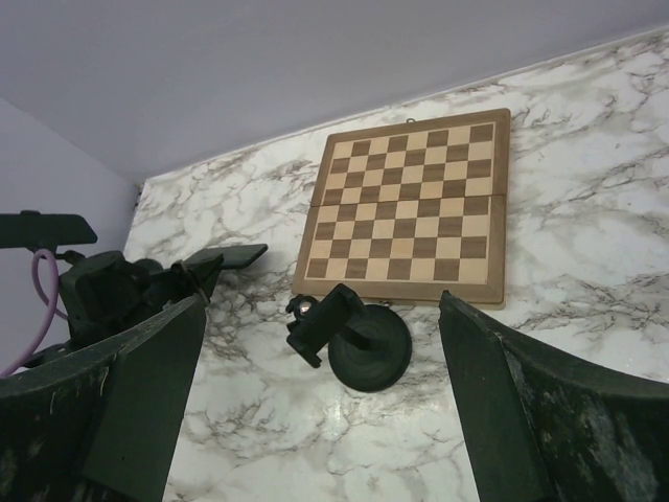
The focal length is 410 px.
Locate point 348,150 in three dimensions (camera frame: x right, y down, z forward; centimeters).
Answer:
(1.8, -16.7, 66.6)

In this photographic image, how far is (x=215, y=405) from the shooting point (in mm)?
600

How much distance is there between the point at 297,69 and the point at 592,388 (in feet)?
2.23

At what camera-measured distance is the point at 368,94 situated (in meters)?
0.70

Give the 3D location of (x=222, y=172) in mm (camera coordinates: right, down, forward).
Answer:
(-231, -163, 824)

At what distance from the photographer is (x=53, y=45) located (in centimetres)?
63.7

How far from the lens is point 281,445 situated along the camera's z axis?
1.742 feet

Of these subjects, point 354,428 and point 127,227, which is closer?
point 354,428

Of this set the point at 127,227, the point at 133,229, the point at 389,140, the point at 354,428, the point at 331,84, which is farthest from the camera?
the point at 127,227

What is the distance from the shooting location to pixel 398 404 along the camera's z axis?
49.1 cm

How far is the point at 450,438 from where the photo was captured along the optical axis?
1.482 ft

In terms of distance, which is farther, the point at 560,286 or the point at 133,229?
the point at 133,229

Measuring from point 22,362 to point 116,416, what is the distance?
419mm

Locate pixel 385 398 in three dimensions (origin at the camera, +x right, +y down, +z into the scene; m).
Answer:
(0.059, 0.178, 0.500)

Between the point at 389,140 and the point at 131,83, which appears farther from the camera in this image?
the point at 131,83

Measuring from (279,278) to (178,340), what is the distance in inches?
20.63

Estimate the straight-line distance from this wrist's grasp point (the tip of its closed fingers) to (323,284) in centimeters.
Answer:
43.1

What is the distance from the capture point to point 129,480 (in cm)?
9.7

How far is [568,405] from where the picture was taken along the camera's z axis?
0.07 metres

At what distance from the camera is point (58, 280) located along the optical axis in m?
0.44

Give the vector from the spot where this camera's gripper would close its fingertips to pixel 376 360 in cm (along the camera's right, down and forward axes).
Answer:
(5.5, 11.3, 35.8)

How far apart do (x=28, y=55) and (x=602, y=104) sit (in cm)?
86.9

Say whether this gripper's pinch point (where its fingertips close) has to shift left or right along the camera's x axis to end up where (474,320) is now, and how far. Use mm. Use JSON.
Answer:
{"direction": "right", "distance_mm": 44}

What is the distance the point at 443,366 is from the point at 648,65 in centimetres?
47.9

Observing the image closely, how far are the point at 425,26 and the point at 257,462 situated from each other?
0.64m

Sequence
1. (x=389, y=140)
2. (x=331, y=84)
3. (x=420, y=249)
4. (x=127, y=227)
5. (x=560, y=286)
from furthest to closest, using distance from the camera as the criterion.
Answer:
1. (x=127, y=227)
2. (x=331, y=84)
3. (x=389, y=140)
4. (x=420, y=249)
5. (x=560, y=286)

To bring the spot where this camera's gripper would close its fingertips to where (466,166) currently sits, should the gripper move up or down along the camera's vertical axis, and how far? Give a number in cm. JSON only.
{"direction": "up", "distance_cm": 13.7}
